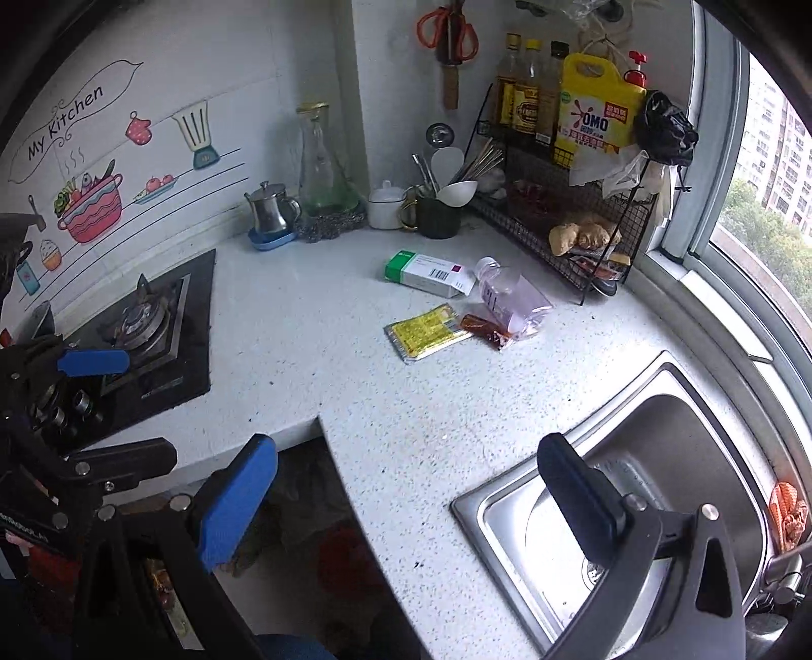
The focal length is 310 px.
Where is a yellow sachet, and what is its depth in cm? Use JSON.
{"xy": [426, 331], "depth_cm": 39.1}
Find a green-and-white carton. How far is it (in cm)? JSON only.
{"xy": [429, 273], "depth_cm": 43.9}
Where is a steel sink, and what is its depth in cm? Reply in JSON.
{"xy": [660, 467], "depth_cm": 25.7}
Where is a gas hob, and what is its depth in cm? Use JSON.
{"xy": [146, 325], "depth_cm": 38.4}
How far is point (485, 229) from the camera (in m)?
0.568
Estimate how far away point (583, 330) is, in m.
0.390
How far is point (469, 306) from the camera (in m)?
0.426
